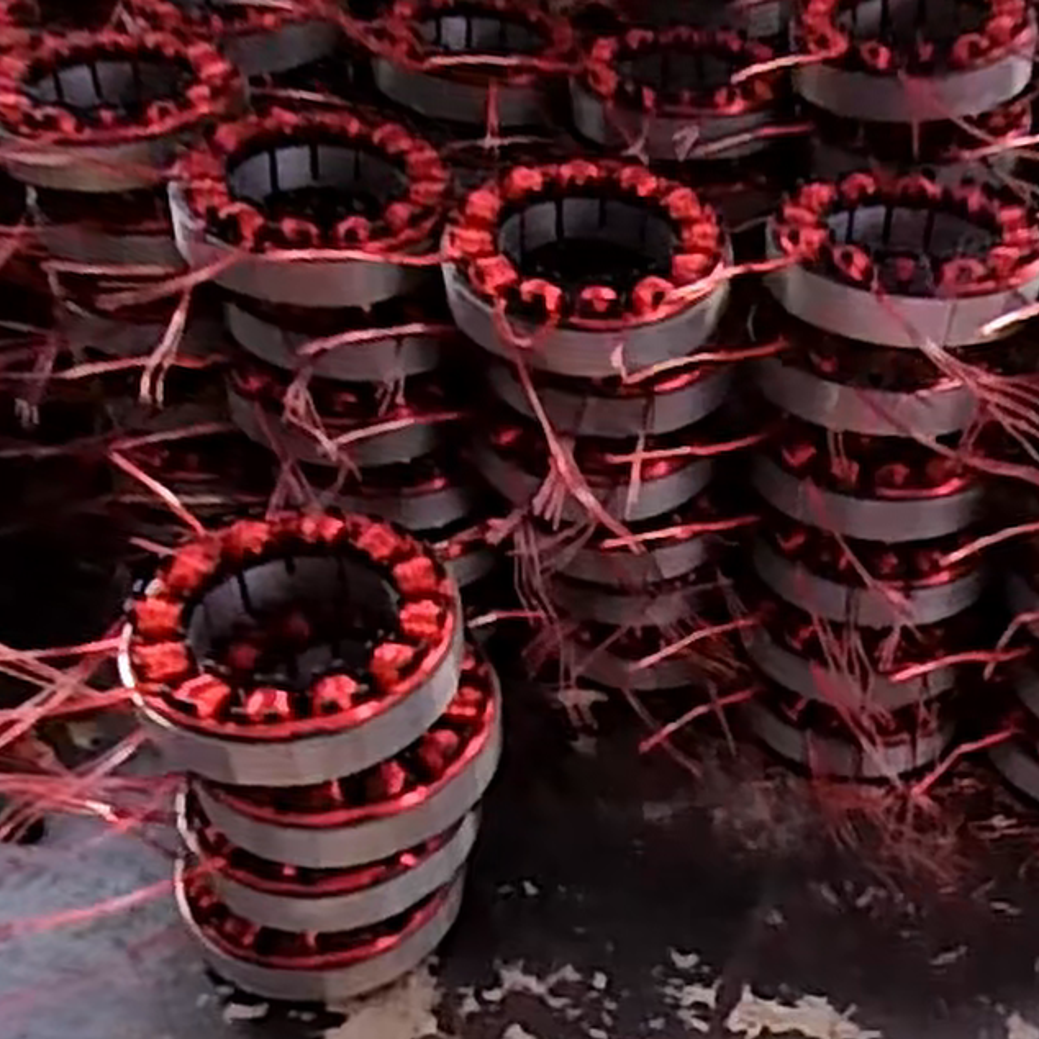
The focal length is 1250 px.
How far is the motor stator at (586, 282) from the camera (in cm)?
38.5
